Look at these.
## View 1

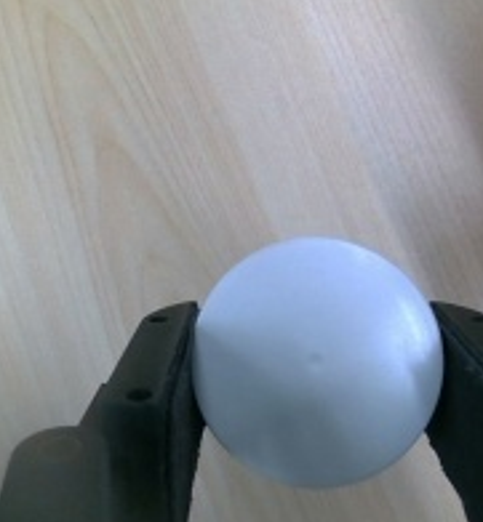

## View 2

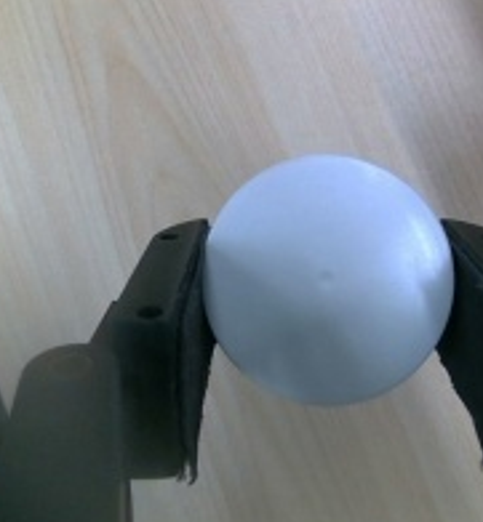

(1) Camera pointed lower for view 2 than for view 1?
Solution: Yes.
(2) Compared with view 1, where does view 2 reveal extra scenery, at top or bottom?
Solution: Bottom.
